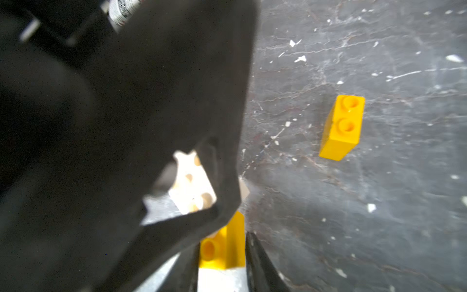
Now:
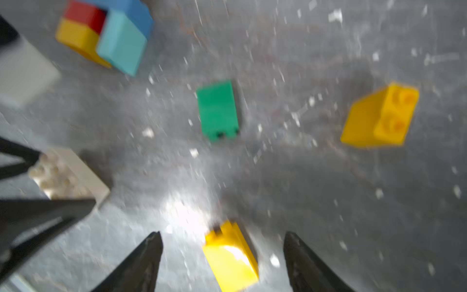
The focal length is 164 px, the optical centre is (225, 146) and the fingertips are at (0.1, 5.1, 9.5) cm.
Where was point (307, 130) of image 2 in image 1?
[285, 148]
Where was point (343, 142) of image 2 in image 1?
[321, 156]
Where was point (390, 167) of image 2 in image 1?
[376, 178]
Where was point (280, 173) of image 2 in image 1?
[264, 190]
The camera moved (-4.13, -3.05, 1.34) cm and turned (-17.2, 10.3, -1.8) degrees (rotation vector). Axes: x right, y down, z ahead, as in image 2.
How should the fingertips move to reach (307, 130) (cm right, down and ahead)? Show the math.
Match in image 1: (285, 148)
Lens distortion: small
Without the rotation = (285, 148) rotated by (17.2, -10.3, 1.8) degrees = (256, 100)
Disparity in x = 256 - 307 = -51 px
Pixels from centre = 256 - 225 = 31 px
Depth = (focal length * move right - pixels from centre * move ahead) / disparity = (164 * (-4.13) - 31 * 1.34) / (-51) = (-677.32 - 41.54) / (-51) = -718.86 / (-51) = 14.1 cm
Right of the camera = (x - centre x) * depth / focal length = (307 - 225) * 14.1 / 164 = 7.1 cm
Down from the camera = (y - centre y) * depth / focal length = (130 - 146) * 14.1 / 164 = -1.4 cm
From the fingertips = (right, down, depth) - fingertips = (7.1, -1.4, 14.1) - (0.1, 5.1, 9.5) = (7.0, -6.5, 4.6) cm
Between the fingers? no
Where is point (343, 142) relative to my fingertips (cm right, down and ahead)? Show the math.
Match in image 1: (321, 156)
Lens distortion: small
Without the rotation = (321, 156) rotated by (17.2, -10.3, 1.8) degrees = (287, 110)
Disparity in x = 287 - 343 = -56 px
Pixels from centre = 287 - 225 = 62 px
Depth = (focal length * move right - pixels from centre * move ahead) / disparity = (164 * (-4.13) - 62 * 1.34) / (-56) = (-677.32 - 83.08) / (-56) = -760.4 / (-56) = 13.6 cm
Right of the camera = (x - centre x) * depth / focal length = (343 - 225) * 13.6 / 164 = 9.8 cm
Down from the camera = (y - centre y) * depth / focal length = (142 - 146) * 13.6 / 164 = -0.3 cm
From the fingertips = (right, down, depth) - fingertips = (9.8, -0.3, 13.6) - (0.1, 5.1, 9.5) = (9.7, -5.4, 4.1) cm
Between the fingers? no
